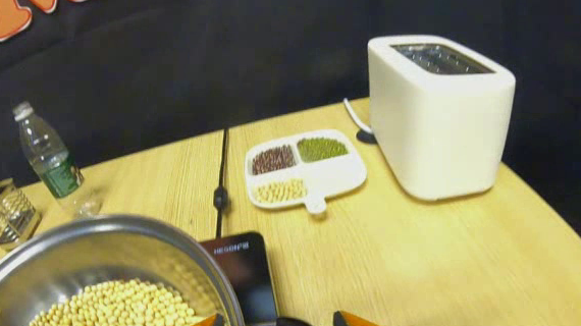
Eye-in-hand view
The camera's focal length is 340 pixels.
farther target (the surface at (x=402, y=138), the surface at (x=480, y=227)): The surface at (x=402, y=138).
farther target (the surface at (x=71, y=277), the surface at (x=491, y=180)): The surface at (x=491, y=180).
farther target (the surface at (x=515, y=201), the surface at (x=78, y=7)): The surface at (x=78, y=7).
the surface at (x=150, y=196) depth: 45.4cm.
est. distance the surface at (x=480, y=227) to the surface at (x=515, y=201): 6.8cm.
